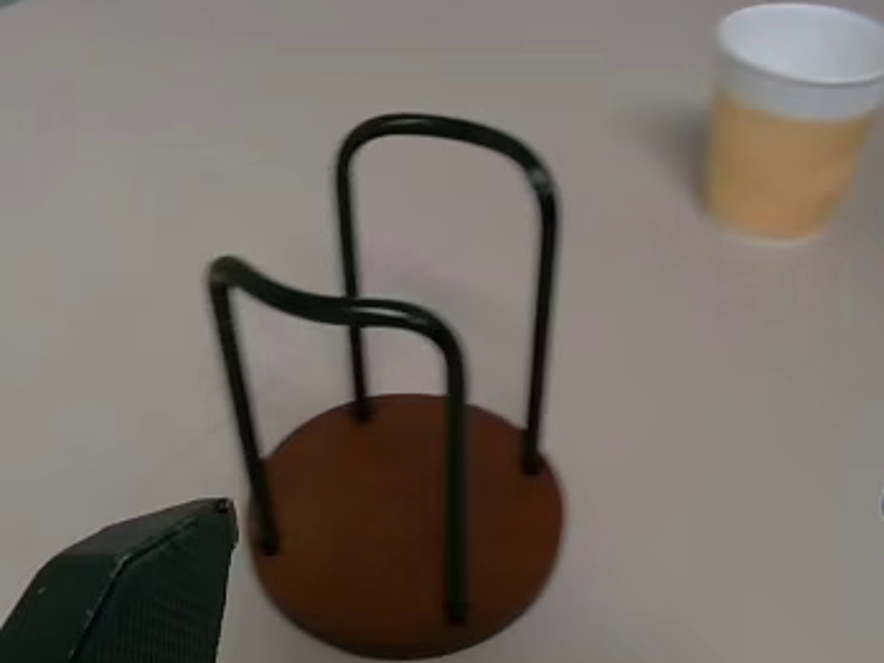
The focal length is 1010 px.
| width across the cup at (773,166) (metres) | 0.061 |
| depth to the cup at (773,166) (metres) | 0.401 |
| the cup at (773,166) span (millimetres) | 100 |
